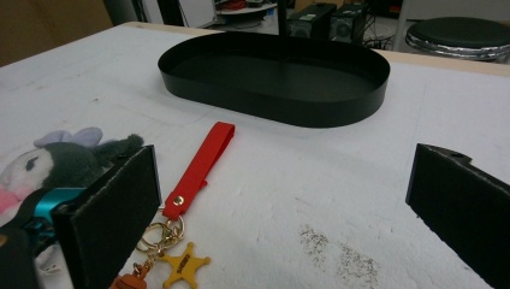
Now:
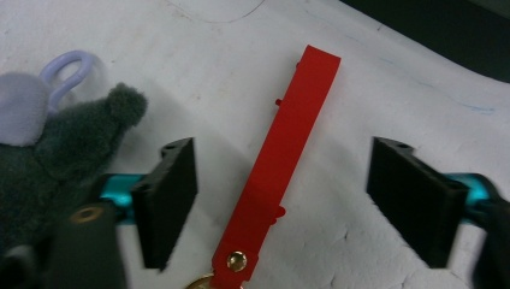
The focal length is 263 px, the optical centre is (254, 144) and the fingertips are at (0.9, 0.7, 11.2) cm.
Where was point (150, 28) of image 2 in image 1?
[149, 129]
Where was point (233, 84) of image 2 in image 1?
[187, 144]
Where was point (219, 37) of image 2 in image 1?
[181, 129]
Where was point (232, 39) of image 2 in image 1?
[188, 129]
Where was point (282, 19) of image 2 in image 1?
[212, 120]
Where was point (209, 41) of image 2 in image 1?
[177, 131]
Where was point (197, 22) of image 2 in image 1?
[172, 125]
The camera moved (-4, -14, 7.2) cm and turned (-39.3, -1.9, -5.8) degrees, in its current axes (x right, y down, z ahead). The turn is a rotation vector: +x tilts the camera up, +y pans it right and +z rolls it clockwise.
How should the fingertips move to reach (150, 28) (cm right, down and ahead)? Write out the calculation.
Same point in image 1: (149, 129)
Lens distortion: small
With the camera's turn undone = (149, 129) rotated by (39.3, 1.9, 5.8) degrees = (137, -112)
Disparity in y = -112 - 28 = -140 px
Pixels from centre = -112 - 144 = -256 px
Depth = (focal length * move down - pixels from centre * move ahead) / disparity = (263 * (-14) - (-256) * 7.2) / (-140) = (-3682 - (-1843.2)) / (-140) = -1838.8 / (-140) = 13.1 cm
Right of the camera = (x - centre x) * depth / focal length = (150 - 254) * 13.1 / 263 = -5.2 cm
Down from the camera = (y - centre y) * depth / focal length = (28 - 144) * 13.1 / 263 = -5.8 cm
From the fingertips = (right, down, depth) - fingertips = (-5.2, -5.8, 13.1) - (0.9, 0.7, 11.2) = (-6.1, -6.5, 1.9) cm
If I closed now, would that point be between the fingertips? no
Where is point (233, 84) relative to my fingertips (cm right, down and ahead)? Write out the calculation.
Same point in image 1: (187, 144)
Lens distortion: small
With the camera's turn undone = (187, 144) rotated by (39.3, 1.9, 5.8) degrees = (190, -80)
Disparity in y = -80 - 84 = -164 px
Pixels from centre = -80 - 144 = -224 px
Depth = (focal length * move down - pixels from centre * move ahead) / disparity = (263 * (-14) - (-224) * 7.2) / (-164) = (-3682 - (-1612.8)) / (-164) = -2069.2 / (-164) = 12.6 cm
Right of the camera = (x - centre x) * depth / focal length = (233 - 254) * 12.6 / 263 = -1.0 cm
Down from the camera = (y - centre y) * depth / focal length = (84 - 144) * 12.6 / 263 = -2.9 cm
From the fingertips = (right, down, depth) - fingertips = (-1.0, -2.9, 12.6) - (0.9, 0.7, 11.2) = (-1.9, -3.6, 1.4) cm
If I closed now, would that point be between the fingertips? no
